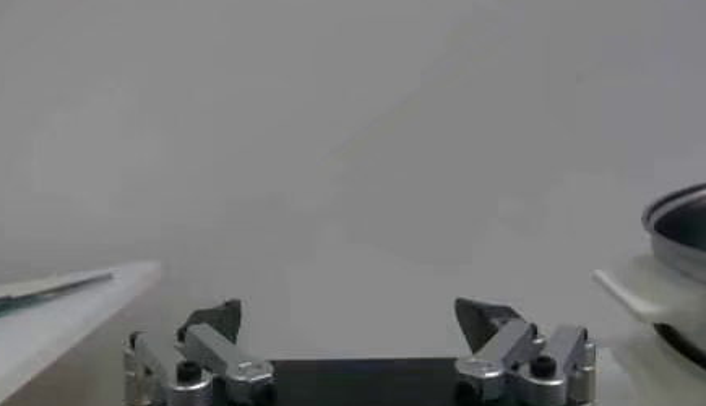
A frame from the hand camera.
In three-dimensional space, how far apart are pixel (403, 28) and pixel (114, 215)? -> Roughly 424 millimetres in a straight line.
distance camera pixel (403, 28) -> Somewhere near 611 millimetres.
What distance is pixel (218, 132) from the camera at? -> About 638 millimetres.
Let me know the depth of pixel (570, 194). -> 645 millimetres or so.
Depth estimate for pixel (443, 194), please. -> Maybe 648 millimetres.
